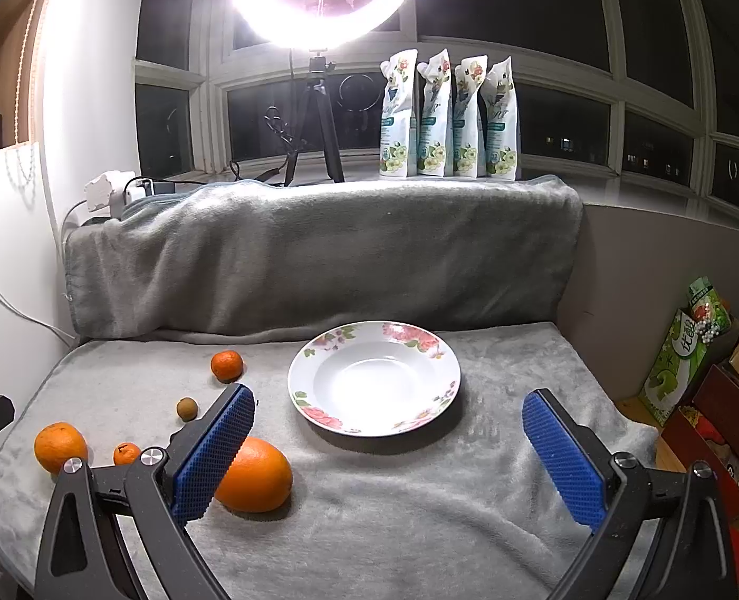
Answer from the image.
Question: How far is the oval orange seen at (258, 475) from where the picture was taken?
Answer: 20.4cm.

Question: Tell me which of point (256, 68) and the plate seen at (300, 386) is more distant from the lens.
Answer: Point (256, 68).

Question: whats closer to the camera point (272, 513) or point (119, 327)
Answer: Point (272, 513).

Question: Could you estimate how far point (541, 135) is from the camera?
Answer: 99.9cm.

Question: Looking at this photo, what's the depth of point (209, 486)?
Answer: 7.4cm.

Question: How far is point (456, 183) from me, looking through this camera?
Answer: 38.1cm.

